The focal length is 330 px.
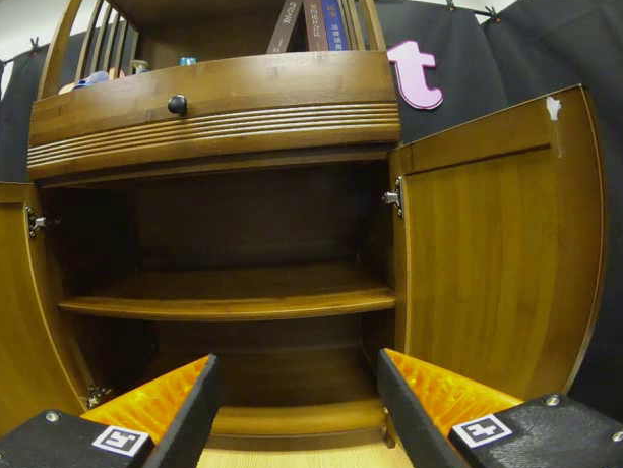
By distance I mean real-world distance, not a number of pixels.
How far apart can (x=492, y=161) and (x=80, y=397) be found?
735mm

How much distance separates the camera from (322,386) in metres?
0.70

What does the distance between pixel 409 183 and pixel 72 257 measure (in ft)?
1.94

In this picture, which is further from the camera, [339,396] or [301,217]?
[301,217]

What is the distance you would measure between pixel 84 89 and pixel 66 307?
0.41 meters

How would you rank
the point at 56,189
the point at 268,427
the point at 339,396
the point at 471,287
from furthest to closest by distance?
1. the point at 339,396
2. the point at 268,427
3. the point at 56,189
4. the point at 471,287

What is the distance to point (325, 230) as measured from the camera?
0.81 m

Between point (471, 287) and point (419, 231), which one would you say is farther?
point (419, 231)

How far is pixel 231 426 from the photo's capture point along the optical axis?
0.55m

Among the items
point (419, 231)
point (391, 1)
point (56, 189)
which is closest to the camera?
point (419, 231)

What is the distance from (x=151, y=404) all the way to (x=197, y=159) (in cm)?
36.1

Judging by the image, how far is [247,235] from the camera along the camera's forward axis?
0.81 meters

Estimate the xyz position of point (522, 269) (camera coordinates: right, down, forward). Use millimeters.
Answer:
(158, 33, 206)

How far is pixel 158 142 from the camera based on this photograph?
0.38 meters

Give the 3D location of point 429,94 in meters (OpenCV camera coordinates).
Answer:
(0.420, -0.539, 0.983)

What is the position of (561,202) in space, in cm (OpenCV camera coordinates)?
(15.7, -1.7, 16.0)

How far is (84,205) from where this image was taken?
0.54m

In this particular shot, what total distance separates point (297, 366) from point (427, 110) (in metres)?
1.00

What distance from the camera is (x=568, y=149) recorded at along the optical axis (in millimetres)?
146

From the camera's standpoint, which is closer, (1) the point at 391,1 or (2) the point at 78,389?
(2) the point at 78,389

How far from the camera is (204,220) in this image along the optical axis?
0.80 meters

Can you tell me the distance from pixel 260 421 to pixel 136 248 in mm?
576

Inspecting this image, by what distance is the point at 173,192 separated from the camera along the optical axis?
77.7cm
